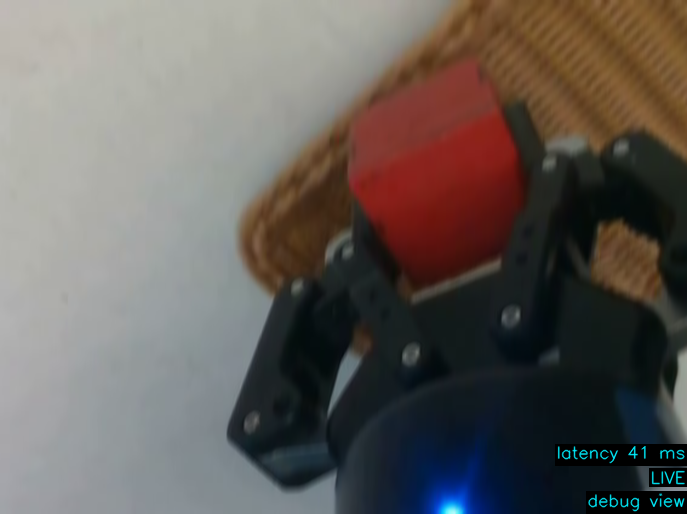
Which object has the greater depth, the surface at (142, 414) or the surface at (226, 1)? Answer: The surface at (142, 414), it's more distant.
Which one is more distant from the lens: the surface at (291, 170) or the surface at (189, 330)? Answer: The more distant is the surface at (189, 330).
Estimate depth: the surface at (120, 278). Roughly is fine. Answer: Roughly 0.42 metres.
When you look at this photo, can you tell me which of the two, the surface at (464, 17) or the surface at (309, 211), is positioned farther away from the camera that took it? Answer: The surface at (309, 211) sits farther back.
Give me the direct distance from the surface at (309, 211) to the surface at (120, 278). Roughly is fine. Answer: Straight line: 0.13 metres.
